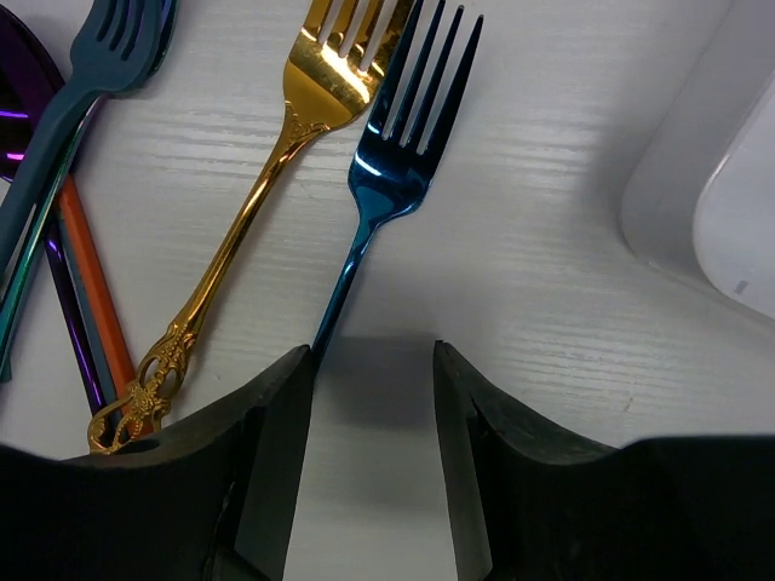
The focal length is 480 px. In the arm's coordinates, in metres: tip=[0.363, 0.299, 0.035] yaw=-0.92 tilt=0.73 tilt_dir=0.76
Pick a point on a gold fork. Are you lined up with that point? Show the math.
Gold fork: at (327, 87)
Going straight down, the gripper lands at: (376, 348)
Gap right in the image ~ -0.012 m
Gap up in the image ~ 0.080 m
Image right, in the arm's axes = (cos(yaw), sin(yaw)) = (cos(-0.92), sin(-0.92)) = (0.606, -0.796)
Image up, in the arm's axes = (-sin(yaw), cos(yaw)) = (0.796, 0.606)
Move = gap right * image right + gap up * image up = -0.012 * (0.606, -0.796) + 0.080 * (0.796, 0.606) = (0.056, 0.058) m
New position = tip + move = (0.363, 0.299) + (0.056, 0.058) = (0.419, 0.357) m
Length of the move = sqrt(0.056**2 + 0.058**2) = 0.081 m
Lined up (within 0.02 m)? 0.081 >= 0.02, so no
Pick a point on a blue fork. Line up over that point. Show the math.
Blue fork: at (391, 174)
Going straight down, the gripper lands at: (376, 348)
Gap right in the image ~ 0.006 m
Gap up in the image ~ 0.054 m
Image right, in the arm's axes = (cos(yaw), sin(yaw)) = (cos(-0.92), sin(-0.92)) = (0.606, -0.796)
Image up, in the arm's axes = (-sin(yaw), cos(yaw)) = (0.796, 0.606)
Move = gap right * image right + gap up * image up = 0.006 * (0.606, -0.796) + 0.054 * (0.796, 0.606) = (0.047, 0.028) m
New position = tip + move = (0.363, 0.299) + (0.047, 0.028) = (0.410, 0.327) m
Length of the move = sqrt(0.047**2 + 0.028**2) = 0.055 m
Lined up before moving (within 0.02 m)? 0.055 >= 0.02, so no
